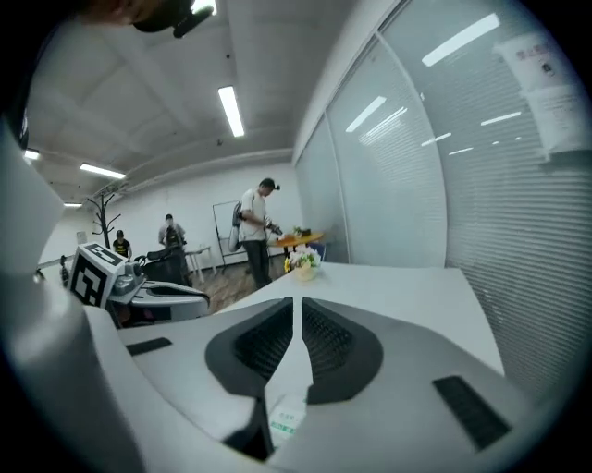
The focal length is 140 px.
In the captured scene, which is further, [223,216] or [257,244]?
[223,216]

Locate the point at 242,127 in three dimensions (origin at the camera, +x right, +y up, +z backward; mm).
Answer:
(-1042, 2029, -2235)

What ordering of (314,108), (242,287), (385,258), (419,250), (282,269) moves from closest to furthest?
1. (419,250)
2. (385,258)
3. (314,108)
4. (242,287)
5. (282,269)

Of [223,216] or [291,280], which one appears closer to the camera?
[291,280]

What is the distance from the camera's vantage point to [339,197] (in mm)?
1723

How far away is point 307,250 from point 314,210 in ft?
7.047

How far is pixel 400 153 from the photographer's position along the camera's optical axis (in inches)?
29.13

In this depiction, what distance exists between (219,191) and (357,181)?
12.798 ft

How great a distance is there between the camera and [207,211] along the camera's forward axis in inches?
148.55

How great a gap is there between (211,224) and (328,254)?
3453mm

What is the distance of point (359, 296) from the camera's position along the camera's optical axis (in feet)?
1.888

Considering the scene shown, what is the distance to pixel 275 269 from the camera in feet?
11.326

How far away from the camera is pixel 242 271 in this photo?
3.500m

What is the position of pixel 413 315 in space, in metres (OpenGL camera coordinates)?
(0.416, -0.294, -0.369)

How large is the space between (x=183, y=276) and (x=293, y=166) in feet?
12.583

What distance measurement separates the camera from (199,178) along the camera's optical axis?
365.6 centimetres

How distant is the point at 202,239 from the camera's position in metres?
3.787
